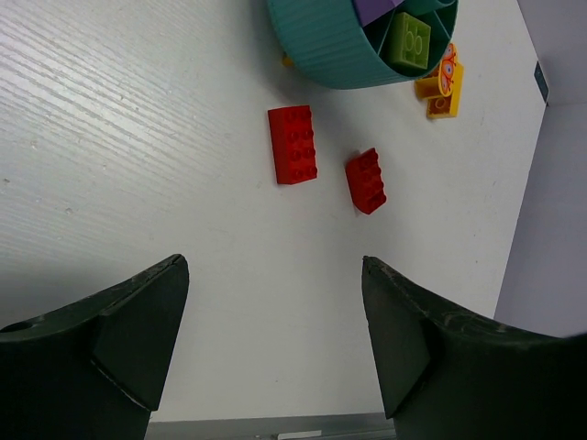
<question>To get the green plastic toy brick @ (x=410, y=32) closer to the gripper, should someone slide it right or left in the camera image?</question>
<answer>left</answer>
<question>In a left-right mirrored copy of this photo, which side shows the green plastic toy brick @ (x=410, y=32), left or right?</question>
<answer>left</answer>
